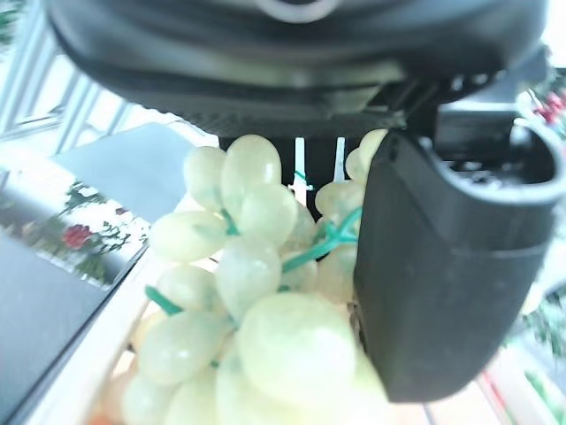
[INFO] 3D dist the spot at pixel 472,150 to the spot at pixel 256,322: 5.9 cm
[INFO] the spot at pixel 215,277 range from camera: 7.7 cm
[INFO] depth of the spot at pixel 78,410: 8.4 cm
